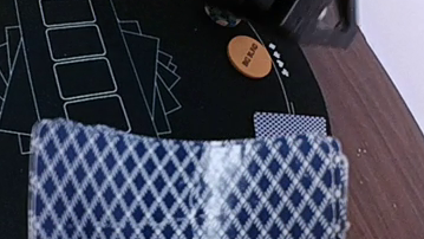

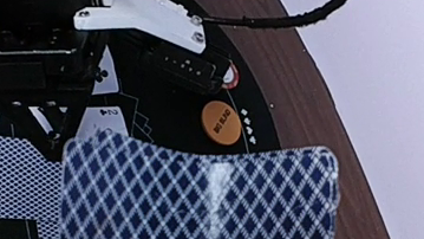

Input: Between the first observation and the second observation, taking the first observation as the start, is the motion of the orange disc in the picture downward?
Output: Yes.
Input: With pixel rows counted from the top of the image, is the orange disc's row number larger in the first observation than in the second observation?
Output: No.
